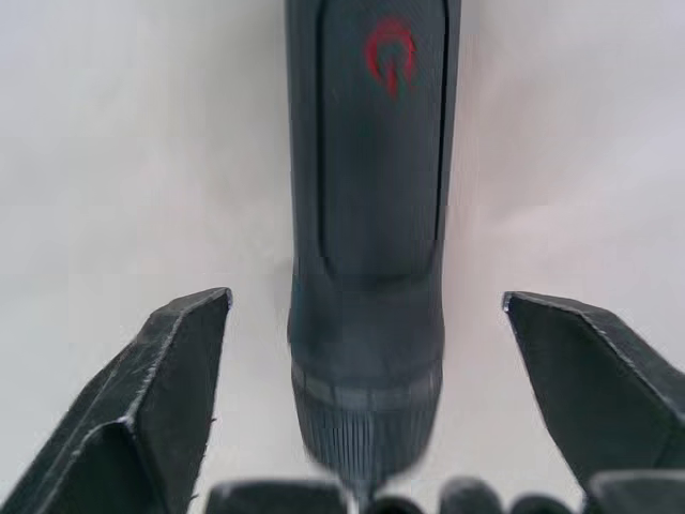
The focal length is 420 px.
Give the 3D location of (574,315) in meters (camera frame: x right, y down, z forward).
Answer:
(0.043, 0.012, 0.079)

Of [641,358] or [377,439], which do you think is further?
[377,439]

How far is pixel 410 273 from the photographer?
0.299ft

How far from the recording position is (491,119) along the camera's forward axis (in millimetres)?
104

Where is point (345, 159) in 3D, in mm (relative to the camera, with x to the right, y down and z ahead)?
(0, -18, 81)

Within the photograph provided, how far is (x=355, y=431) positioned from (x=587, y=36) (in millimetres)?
106

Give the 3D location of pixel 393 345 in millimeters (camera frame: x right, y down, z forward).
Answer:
(11, 21, 94)

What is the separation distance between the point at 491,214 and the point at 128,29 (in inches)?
3.93

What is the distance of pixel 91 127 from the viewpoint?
10.7 cm

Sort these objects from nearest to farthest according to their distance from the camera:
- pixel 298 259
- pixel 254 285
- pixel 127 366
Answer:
pixel 127 366, pixel 298 259, pixel 254 285

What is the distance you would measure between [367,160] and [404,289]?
0.029 metres

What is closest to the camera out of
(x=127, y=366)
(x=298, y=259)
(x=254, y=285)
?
(x=127, y=366)

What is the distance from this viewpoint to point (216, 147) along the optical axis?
0.107 metres

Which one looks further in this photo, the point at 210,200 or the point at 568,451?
the point at 210,200

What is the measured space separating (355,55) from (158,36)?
5.4cm

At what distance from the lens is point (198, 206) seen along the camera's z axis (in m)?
0.113

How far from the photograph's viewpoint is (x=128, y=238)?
0.383 feet

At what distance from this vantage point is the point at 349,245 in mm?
88

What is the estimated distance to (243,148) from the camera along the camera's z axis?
0.350 ft

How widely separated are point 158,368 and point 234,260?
5.5cm

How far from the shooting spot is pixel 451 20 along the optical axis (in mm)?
79

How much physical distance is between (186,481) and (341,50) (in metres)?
0.077

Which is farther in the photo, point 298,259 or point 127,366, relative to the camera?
point 298,259
